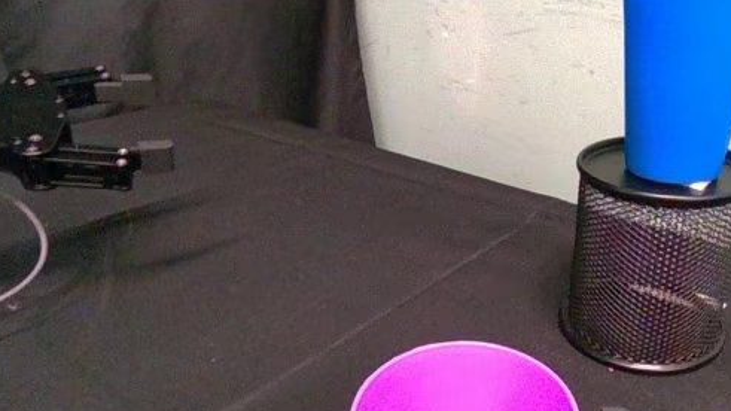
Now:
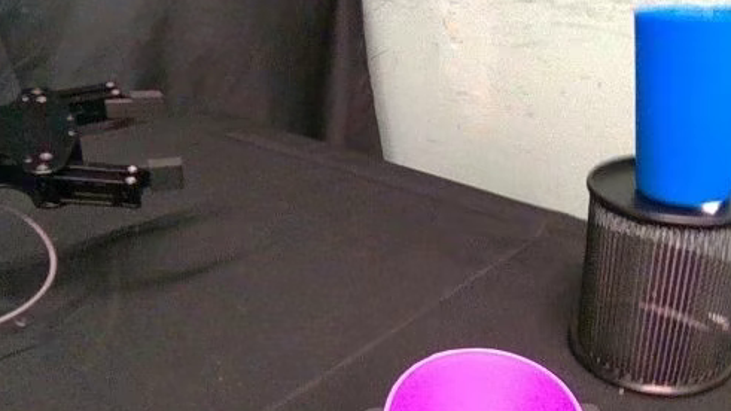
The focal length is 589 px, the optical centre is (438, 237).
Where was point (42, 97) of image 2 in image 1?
[31, 80]
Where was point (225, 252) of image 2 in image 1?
[217, 237]
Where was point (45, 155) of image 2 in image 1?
[35, 137]
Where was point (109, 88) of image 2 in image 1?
[99, 71]
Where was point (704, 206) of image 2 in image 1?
[693, 185]
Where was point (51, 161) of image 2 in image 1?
[41, 143]
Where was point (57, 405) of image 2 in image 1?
[50, 386]
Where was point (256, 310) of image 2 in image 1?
[249, 293]
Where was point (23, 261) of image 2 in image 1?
[15, 245]
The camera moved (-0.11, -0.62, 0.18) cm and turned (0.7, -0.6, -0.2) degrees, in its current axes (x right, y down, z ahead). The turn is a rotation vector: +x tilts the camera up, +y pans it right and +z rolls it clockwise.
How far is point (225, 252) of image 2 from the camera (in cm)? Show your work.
Same point in image 1: (217, 237)
Lens distortion: small
Without the rotation = (217, 237) rotated by (-0.7, 0.6, 0.2) degrees = (224, 243)
Shift in y = 243 - 252 = -9 px, too small to triangulate
Estimated depth ≈ 44.4 cm
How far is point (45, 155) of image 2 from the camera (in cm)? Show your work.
Same point in image 1: (35, 137)
Lens distortion: small
Without the rotation = (35, 137) rotated by (-0.7, 0.6, 0.2) degrees = (45, 144)
Shift in y = 144 - 155 = -11 px
Pixels from centre = 144 - 237 = -93 px
Depth = (focal length × move down - pixels from centre × move ahead) / shift = (589 × (-0.62) - (-93) × 0.18) / (-11) = (-365.18 - (-16.74)) / (-11) = -348.44 / (-11) = 31.7 cm
